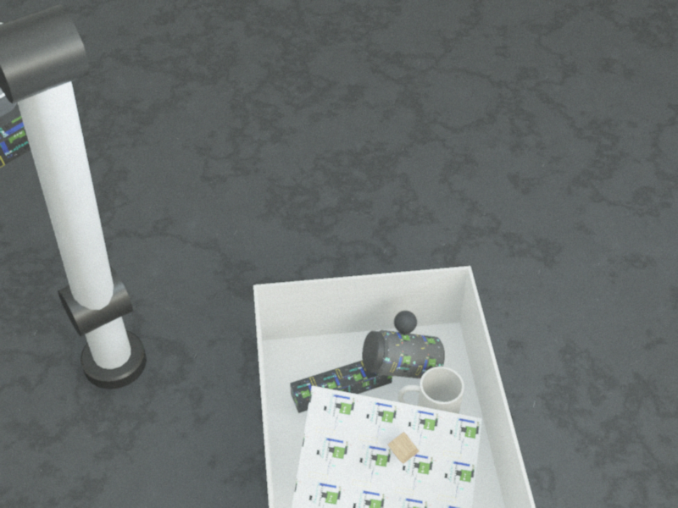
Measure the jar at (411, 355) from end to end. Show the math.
True size ≈ 15.0 cm
Opposite edges: (362, 350), (444, 359)
Apparent size = √((444 - 362)² + (359 - 350)²) = 82 px
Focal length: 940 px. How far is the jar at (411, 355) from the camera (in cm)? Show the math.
Depth = focal length · true size / apparent size = 940 · 15.0 / 82 = 172.0 cm
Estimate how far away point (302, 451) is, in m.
1.526
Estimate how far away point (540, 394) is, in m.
1.751
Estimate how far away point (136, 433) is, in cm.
169.5
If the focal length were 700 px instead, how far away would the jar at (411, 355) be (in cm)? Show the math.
Depth = focal length · true size / apparent size = 700 · 15.0 / 82 = 128.0 cm
